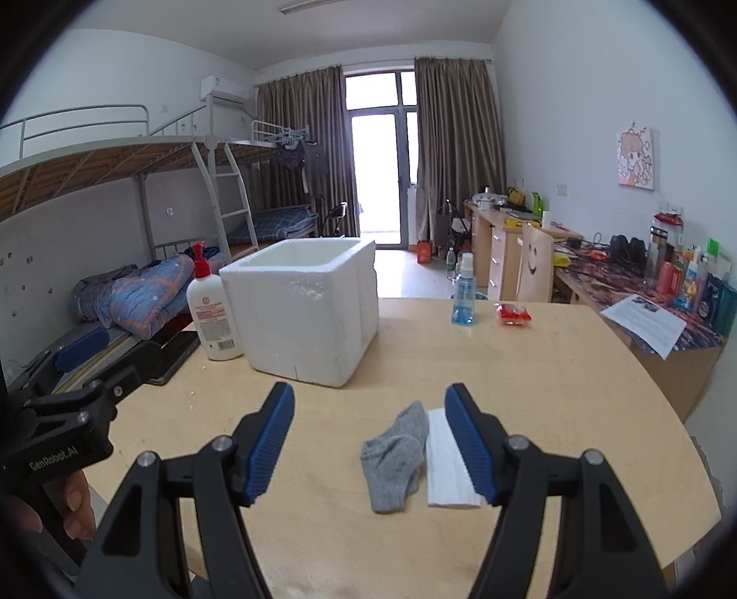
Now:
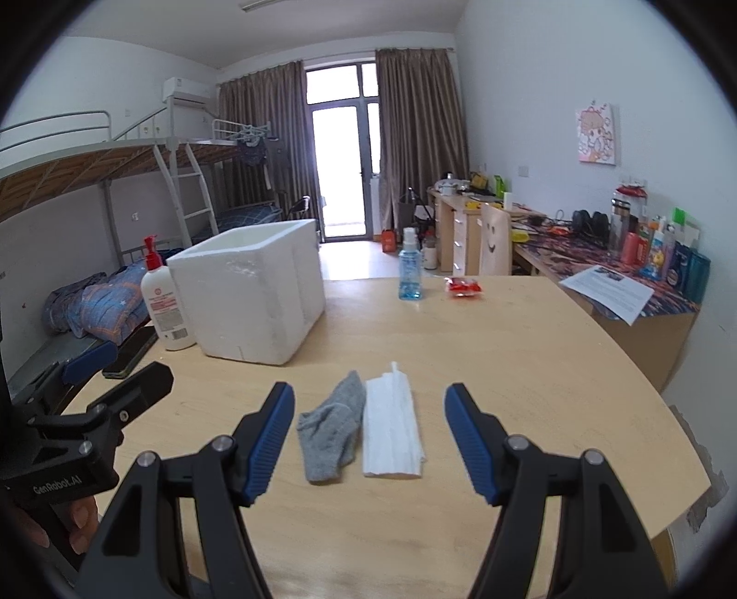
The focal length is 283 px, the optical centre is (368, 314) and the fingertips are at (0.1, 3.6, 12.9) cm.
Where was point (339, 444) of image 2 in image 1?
[407, 476]
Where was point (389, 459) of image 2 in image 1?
[454, 490]
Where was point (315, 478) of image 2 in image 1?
[381, 509]
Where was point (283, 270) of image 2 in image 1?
[348, 293]
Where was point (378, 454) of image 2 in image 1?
[443, 485]
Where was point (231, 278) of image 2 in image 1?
[293, 297]
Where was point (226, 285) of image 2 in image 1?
[287, 304]
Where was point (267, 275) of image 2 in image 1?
[335, 299]
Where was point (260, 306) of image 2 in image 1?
[323, 329]
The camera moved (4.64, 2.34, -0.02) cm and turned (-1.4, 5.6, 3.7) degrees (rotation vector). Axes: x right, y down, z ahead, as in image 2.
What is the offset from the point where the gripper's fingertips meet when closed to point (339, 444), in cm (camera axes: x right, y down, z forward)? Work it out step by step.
Match in image 1: (407, 476)
Lens distortion: too large to triangulate
Depth ≈ 22.8 cm
Right of the camera ≈ -2.5 cm
Down from the camera ≈ 11.4 cm
From the fingertips = (right, down, depth) - fingertips = (-2.5, 11.4, 22.8) - (0.1, 3.6, 12.9) = (-2.6, 7.8, 9.9) cm
Between the fingers? no
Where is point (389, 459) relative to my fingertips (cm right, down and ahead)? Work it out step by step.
Match in image 1: (454, 490)
Lens distortion: too large to triangulate
Depth ≈ 21.9 cm
Right of the camera ≈ 1.8 cm
Down from the camera ≈ 12.4 cm
From the fingertips = (right, down, depth) - fingertips = (1.8, 12.4, 21.9) - (0.1, 3.6, 12.9) = (1.7, 8.8, 9.0) cm
Between the fingers? no
